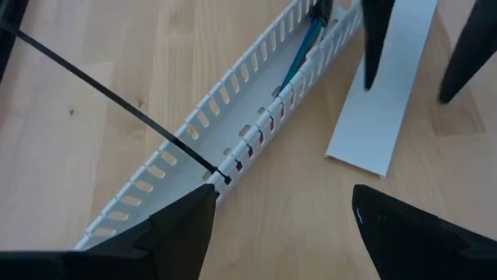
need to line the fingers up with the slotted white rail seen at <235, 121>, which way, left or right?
Left.
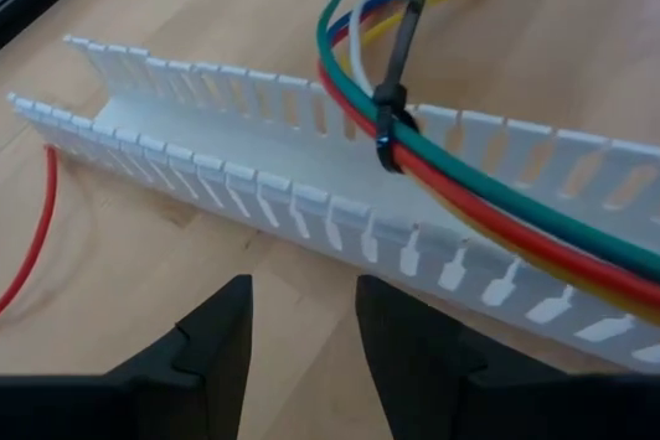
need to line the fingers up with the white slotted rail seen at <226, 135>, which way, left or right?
Left.
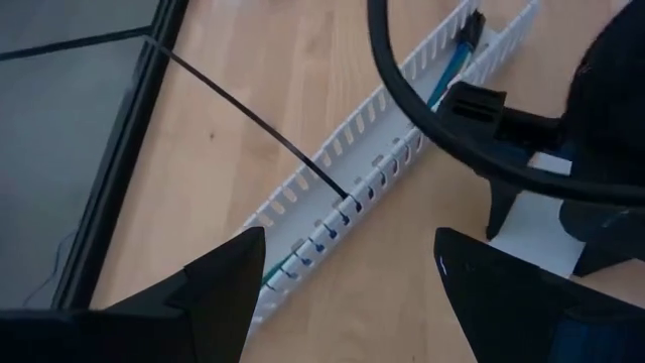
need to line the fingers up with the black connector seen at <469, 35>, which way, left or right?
Right.
